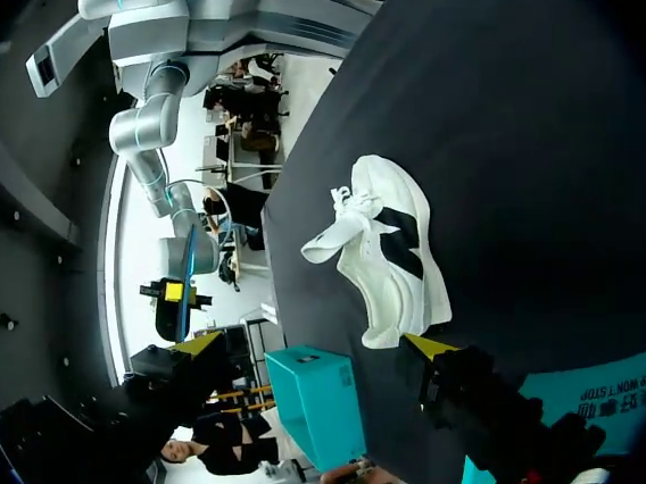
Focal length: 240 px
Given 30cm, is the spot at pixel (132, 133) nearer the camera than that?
No.
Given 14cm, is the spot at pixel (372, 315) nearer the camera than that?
No.
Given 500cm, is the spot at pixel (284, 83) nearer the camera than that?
Yes.
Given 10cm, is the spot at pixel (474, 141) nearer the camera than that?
No.
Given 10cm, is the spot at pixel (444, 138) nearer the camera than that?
No.
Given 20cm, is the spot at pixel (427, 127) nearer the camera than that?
No.
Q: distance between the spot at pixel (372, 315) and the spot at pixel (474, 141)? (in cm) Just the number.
26.7
